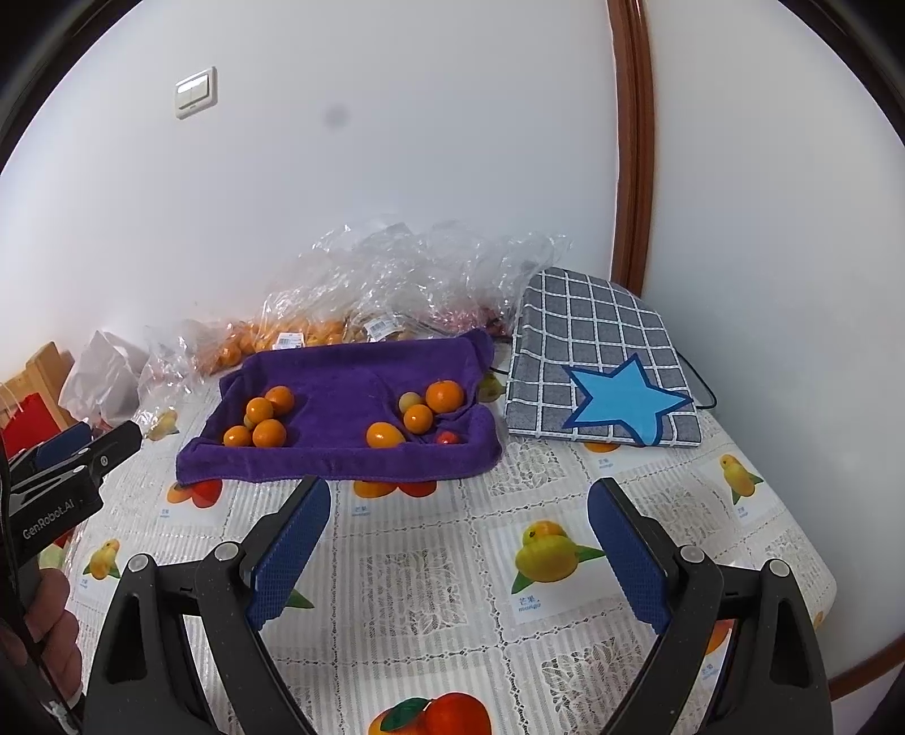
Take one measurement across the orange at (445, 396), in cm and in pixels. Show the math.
Physical size ≈ 4.3 cm
Endpoints: (425, 400), (463, 393)
Size in the image = √((463 - 425)² + (400 - 393)²) = 39 px
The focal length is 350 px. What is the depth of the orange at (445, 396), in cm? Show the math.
Depth = focal length × physical size / size in the image = 350 × 4.3 / 39 = 38.6 cm
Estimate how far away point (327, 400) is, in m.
0.430
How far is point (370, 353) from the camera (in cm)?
48.0
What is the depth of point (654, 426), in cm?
34.1
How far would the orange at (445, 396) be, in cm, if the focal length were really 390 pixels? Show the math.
Depth = focal length × physical size / size in the image = 390 × 4.3 / 39 = 43.0 cm
